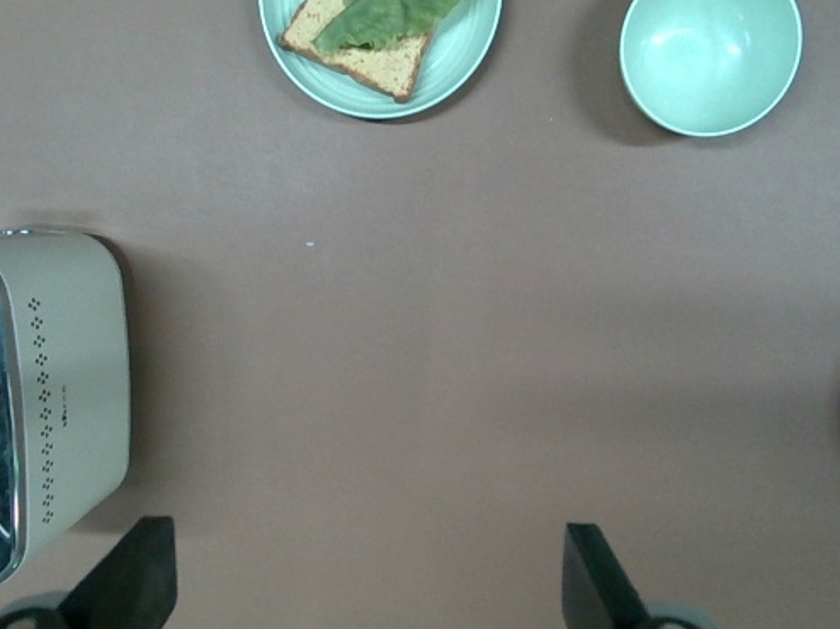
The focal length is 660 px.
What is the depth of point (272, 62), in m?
0.567
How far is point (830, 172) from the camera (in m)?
0.552
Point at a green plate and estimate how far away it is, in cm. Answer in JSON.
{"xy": [458, 48], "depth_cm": 55.1}
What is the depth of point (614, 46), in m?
0.549
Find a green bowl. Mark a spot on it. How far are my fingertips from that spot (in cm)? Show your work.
Where the fingertips would meet: at (370, 559), depth ≈ 16.4 cm
Green bowl: at (709, 46), depth ≈ 53.9 cm
Ahead = object depth − fingertip depth = 53.9 − 16.4 = 37.5 cm
Right of the fingertips ≈ 25.6 cm
Down from the fingertips ≈ -27.9 cm
Straight-line distance = √(ahead² + right² + down²) = √(37.5² + 25.6² + (-27.9)²) = 53.3 cm
